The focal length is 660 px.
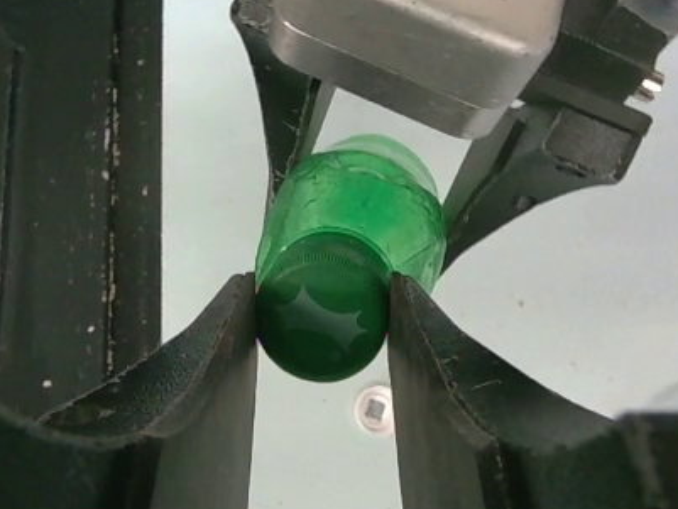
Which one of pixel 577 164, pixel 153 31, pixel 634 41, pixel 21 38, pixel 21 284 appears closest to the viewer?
pixel 634 41

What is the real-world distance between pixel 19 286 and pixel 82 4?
19.2cm

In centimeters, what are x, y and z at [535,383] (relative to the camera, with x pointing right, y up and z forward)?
(2.6, -1.7, 8.8)

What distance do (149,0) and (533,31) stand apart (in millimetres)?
417

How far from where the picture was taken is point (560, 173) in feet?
0.55

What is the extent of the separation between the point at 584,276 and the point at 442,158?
13.7 cm

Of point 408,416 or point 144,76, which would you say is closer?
point 408,416

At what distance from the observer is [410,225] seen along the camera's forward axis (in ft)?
0.63

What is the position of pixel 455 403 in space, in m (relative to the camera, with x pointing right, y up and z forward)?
(0.014, -0.017, 0.080)

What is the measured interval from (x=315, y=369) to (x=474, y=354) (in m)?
0.05

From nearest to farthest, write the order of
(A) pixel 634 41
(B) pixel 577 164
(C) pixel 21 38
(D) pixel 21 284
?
(A) pixel 634 41 → (B) pixel 577 164 → (D) pixel 21 284 → (C) pixel 21 38

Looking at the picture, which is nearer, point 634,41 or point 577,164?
point 634,41

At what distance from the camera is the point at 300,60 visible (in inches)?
4.24

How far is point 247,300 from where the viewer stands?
12.9cm

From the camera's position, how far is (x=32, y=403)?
1.240ft

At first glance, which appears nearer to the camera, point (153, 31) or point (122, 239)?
point (122, 239)

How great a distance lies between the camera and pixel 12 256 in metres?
0.39

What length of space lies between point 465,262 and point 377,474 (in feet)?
0.51

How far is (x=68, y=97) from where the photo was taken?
0.42 metres

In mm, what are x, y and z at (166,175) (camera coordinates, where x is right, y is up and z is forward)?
(-112, 52, 426)

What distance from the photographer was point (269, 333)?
144mm

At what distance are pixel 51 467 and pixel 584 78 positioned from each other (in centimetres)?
9.2

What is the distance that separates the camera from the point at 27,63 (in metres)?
0.41
